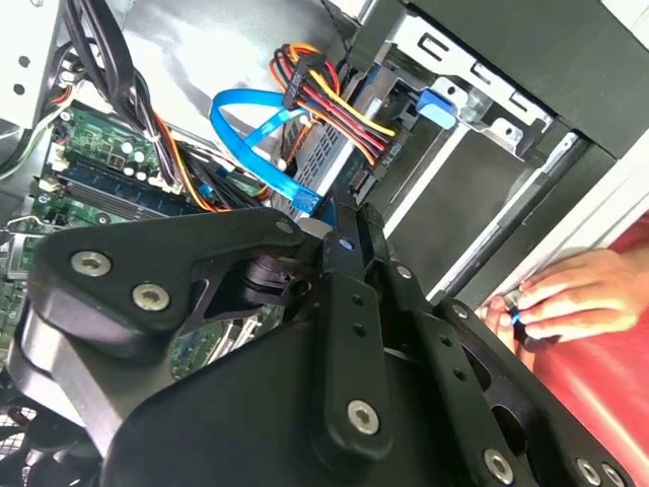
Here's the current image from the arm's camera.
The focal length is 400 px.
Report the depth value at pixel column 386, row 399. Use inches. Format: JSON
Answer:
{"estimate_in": 2.8}
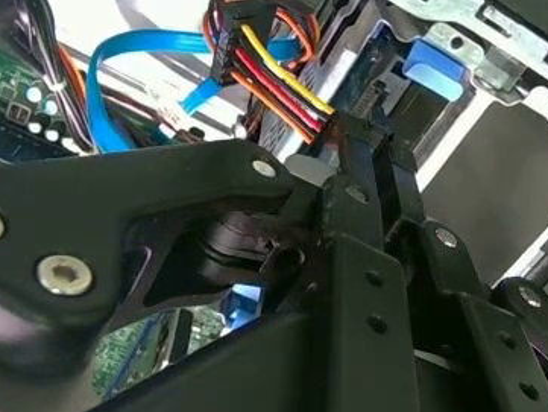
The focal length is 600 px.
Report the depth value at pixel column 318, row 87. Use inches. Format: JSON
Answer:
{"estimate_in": 7.3}
